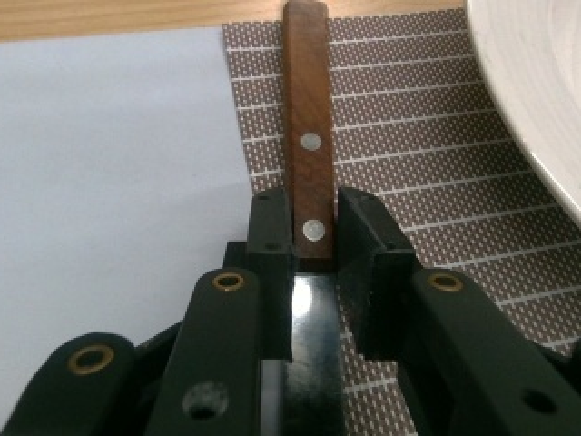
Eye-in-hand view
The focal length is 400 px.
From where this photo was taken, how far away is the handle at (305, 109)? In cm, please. 10.7 cm
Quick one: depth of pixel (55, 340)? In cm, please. 9.6 cm
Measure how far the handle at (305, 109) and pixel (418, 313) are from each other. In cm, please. 6.1 cm
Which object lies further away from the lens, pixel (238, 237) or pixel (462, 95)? pixel (462, 95)
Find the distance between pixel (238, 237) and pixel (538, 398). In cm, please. 7.8 cm
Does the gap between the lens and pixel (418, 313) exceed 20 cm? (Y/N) N
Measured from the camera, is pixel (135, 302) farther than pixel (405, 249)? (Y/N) Y
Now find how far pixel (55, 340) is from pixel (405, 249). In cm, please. 8.7 cm
